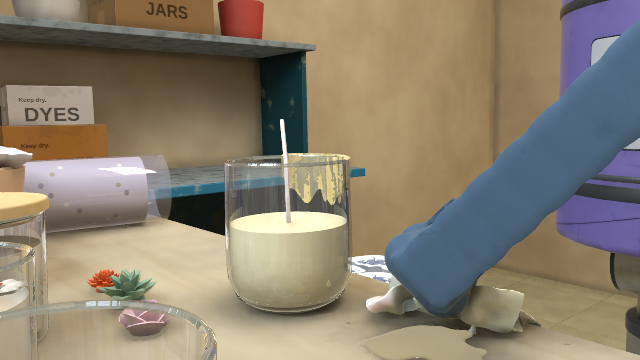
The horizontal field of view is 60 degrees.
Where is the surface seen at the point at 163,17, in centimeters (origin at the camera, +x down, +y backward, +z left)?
(-45.4, -154.2, 43.8)

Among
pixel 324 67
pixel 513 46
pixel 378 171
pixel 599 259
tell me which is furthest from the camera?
pixel 513 46

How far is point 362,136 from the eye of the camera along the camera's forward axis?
239.2cm

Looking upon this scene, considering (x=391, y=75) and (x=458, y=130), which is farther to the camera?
(x=458, y=130)

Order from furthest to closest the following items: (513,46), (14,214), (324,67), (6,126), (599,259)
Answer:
(513,46)
(599,259)
(324,67)
(6,126)
(14,214)

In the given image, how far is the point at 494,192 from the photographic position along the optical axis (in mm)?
245

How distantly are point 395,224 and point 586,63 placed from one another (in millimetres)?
1993

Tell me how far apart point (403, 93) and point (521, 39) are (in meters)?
0.813

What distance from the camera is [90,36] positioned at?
1447 mm

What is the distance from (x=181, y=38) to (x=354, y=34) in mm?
980

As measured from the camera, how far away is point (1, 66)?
1492mm

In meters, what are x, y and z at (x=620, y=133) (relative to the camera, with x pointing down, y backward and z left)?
(-0.019, -0.220, -0.120)

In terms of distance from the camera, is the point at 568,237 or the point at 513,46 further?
the point at 513,46

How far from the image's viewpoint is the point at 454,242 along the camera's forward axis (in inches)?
10.08

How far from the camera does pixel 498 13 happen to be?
9.710 feet

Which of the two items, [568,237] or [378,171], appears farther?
[378,171]

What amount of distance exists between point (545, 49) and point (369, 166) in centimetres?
114.8

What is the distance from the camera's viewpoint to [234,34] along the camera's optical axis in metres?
1.744

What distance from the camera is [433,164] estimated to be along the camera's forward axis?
8.929 feet

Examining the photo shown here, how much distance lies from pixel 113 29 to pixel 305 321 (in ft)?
4.251

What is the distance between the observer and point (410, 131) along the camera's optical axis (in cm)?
259.3

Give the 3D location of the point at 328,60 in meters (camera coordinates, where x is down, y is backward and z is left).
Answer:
(-0.485, -2.237, -0.034)

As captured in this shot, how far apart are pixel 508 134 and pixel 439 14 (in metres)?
0.771
